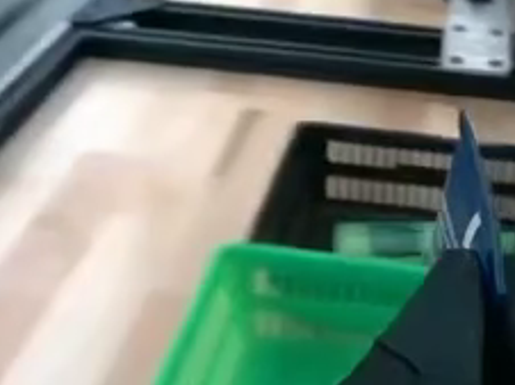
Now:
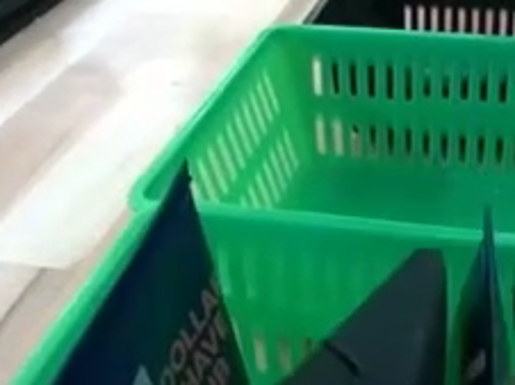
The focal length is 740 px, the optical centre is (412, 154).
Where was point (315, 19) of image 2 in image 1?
[258, 228]
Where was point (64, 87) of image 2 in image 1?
[30, 244]
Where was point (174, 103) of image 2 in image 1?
[131, 266]
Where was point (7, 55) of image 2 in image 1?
out of view
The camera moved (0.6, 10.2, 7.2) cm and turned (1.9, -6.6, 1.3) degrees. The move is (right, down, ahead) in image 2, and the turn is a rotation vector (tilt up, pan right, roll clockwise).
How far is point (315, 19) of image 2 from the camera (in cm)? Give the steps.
In image 1: (258, 228)
Lens distortion: small
With the camera's turn undone = (258, 228) rotated by (-1.9, 6.6, -1.3) degrees = (347, 254)
Shift in y = 254 − 19 = 235 px
Pixels from centre = 254 − 154 = 100 px
Depth = (focal length × move down − pixels from centre × move ahead) ÷ shift = (740 × 10.2 − 100 × 7.2) ÷ 235 = (7548 − 720) ÷ 235 = 6828 ÷ 235 = 29.1 cm
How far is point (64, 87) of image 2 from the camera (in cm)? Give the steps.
In image 1: (30, 244)
Lens distortion: small
With the camera's turn undone = (30, 244) rotated by (-1.9, 6.6, -1.3) degrees = (133, 271)
Shift in y = 271 − 87 = 184 px
Pixels from centre = 271 − 154 = 117 px
Depth = (focal length × move down − pixels from centre × move ahead) ÷ shift = (740 × 10.2 − 117 × 7.2) ÷ 184 = (7548 − 842.4) ÷ 184 = 6705.6 ÷ 184 = 36.4 cm
